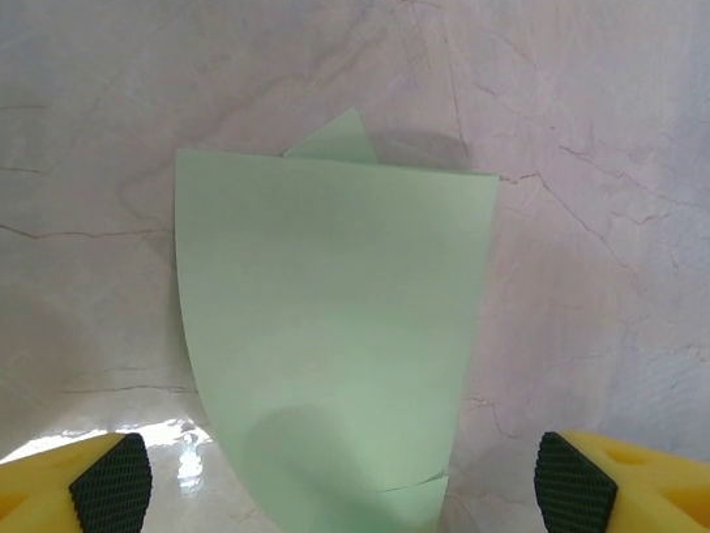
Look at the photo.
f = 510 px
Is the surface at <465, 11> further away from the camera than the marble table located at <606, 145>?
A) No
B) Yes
A)
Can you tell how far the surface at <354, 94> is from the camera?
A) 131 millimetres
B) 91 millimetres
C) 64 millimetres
A)
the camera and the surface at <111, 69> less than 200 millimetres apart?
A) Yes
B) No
A)
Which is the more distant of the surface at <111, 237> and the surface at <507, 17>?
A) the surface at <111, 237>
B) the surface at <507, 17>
B)
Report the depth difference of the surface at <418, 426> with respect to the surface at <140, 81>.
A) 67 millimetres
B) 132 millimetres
A)
